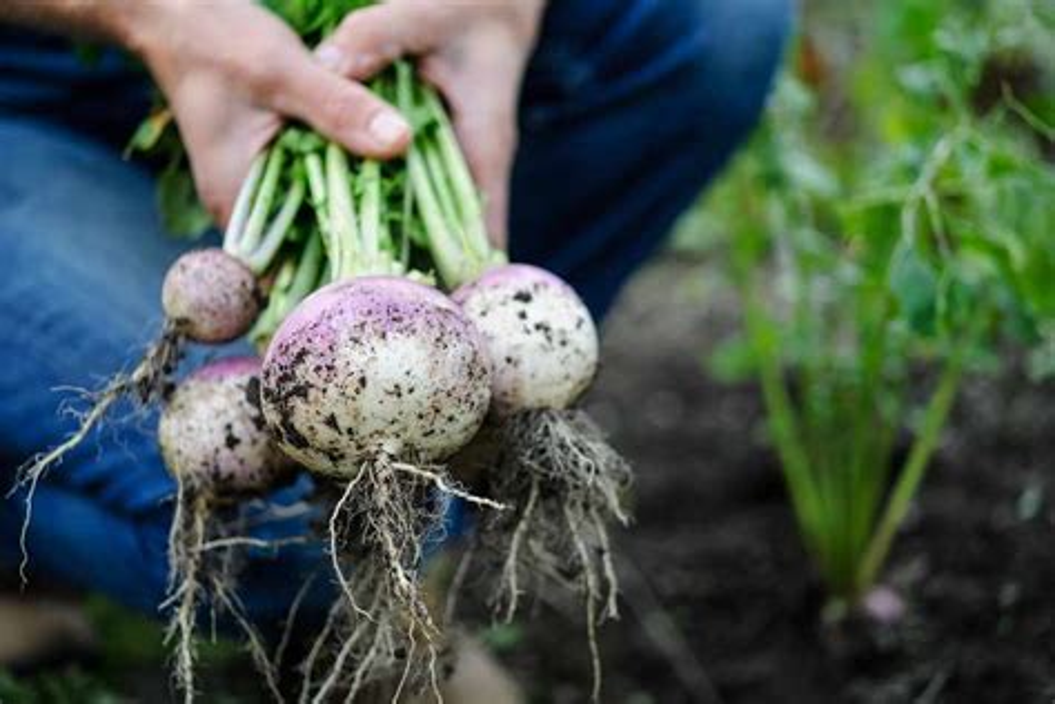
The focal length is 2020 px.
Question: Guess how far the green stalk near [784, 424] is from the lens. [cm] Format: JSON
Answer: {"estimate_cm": 127.1}

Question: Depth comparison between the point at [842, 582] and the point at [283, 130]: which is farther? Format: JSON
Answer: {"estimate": "point at [842, 582]"}

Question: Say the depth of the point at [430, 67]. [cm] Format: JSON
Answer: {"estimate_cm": 102.4}

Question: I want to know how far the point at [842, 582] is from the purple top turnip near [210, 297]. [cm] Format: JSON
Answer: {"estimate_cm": 49.4}

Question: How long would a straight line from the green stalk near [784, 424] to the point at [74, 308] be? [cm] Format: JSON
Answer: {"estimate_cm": 46.6}

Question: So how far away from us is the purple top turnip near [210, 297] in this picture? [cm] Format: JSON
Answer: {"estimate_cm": 93.0}

